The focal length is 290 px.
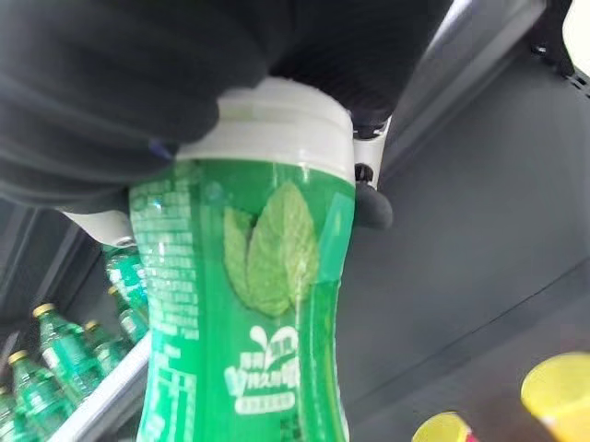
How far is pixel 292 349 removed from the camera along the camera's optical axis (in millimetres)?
65

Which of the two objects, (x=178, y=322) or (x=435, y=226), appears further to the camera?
(x=435, y=226)

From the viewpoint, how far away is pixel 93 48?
4.0cm

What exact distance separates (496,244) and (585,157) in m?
0.146

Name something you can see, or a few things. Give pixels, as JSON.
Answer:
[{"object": "green bottle", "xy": [250, 313]}]

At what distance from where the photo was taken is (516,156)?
0.392 m

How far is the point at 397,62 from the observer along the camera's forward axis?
2.45 inches

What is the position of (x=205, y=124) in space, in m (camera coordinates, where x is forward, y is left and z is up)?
(0.058, 0.015, 0.022)

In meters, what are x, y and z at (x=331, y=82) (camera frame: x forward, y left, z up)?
(0.065, -0.011, 0.034)

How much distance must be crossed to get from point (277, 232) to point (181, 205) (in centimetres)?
2.1

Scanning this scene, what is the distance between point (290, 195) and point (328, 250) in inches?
0.67

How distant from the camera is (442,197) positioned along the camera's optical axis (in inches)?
17.06

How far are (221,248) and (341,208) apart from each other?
0.032m

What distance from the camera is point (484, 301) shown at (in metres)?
0.423

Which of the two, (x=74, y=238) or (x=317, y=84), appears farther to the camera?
(x=74, y=238)

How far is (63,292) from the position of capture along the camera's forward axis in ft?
2.544

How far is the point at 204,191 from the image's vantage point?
61mm

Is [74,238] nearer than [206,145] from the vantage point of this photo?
No
